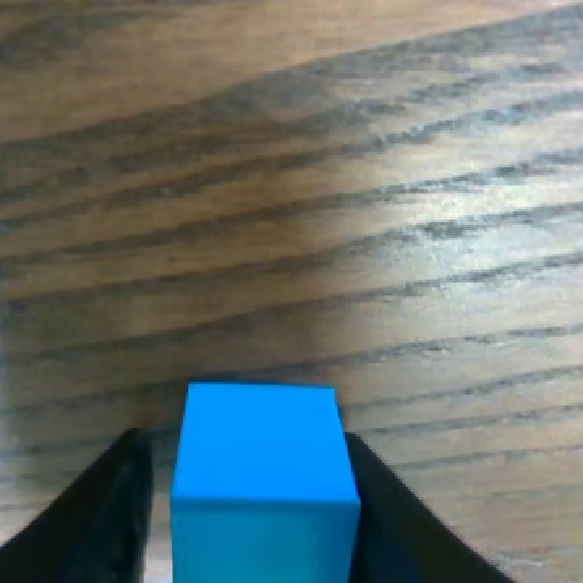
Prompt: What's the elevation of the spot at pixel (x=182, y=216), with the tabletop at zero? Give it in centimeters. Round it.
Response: The spot at pixel (x=182, y=216) is 0 cm above the tabletop.

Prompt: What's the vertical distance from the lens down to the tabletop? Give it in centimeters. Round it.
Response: The lens's height over the tabletop is 8 cm.

